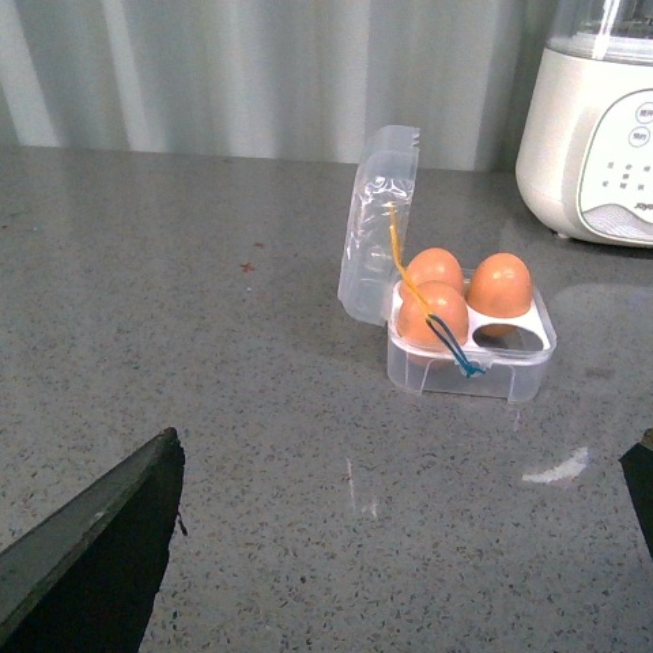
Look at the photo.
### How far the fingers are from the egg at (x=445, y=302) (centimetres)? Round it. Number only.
22

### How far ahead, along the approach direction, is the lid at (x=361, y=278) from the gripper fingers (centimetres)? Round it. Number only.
22

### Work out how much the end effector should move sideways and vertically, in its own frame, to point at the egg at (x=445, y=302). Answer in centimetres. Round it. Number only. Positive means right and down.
(4, 7)

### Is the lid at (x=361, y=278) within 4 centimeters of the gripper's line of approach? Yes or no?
no

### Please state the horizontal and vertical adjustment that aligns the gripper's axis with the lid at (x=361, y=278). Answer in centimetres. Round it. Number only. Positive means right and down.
(-1, 6)

